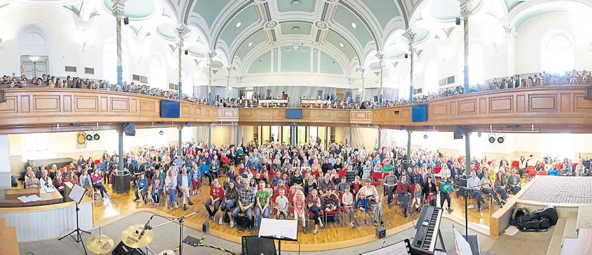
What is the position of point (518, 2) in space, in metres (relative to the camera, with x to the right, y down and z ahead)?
(9.25, -5.21, 12.05)

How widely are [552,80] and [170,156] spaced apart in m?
14.4

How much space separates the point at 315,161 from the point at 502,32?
1088cm

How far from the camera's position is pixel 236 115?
58.1 ft

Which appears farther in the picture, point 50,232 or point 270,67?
point 270,67

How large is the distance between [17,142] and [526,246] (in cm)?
1697

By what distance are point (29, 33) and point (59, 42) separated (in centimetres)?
104

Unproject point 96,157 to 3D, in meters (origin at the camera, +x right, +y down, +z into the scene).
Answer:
(-10.37, 1.56, 15.03)

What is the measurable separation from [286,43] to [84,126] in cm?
1793

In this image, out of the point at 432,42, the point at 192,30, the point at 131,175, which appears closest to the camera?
the point at 131,175

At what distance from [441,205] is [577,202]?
2.70m

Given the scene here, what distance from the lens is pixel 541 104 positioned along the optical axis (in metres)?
6.46

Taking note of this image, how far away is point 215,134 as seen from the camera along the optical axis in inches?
958

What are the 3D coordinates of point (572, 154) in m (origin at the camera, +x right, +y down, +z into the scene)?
(11.94, 1.18, 12.52)

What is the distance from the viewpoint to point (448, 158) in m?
12.8

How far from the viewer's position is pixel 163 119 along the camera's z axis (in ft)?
33.9

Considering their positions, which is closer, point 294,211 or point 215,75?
point 294,211

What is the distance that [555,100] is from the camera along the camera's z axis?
6301mm

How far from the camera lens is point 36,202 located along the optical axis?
6.29 meters

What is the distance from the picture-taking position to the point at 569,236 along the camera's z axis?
13.6 feet

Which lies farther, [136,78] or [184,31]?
[136,78]

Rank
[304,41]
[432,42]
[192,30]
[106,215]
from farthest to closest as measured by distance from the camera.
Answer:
[304,41] → [432,42] → [192,30] → [106,215]

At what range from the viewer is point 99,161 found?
13.2m
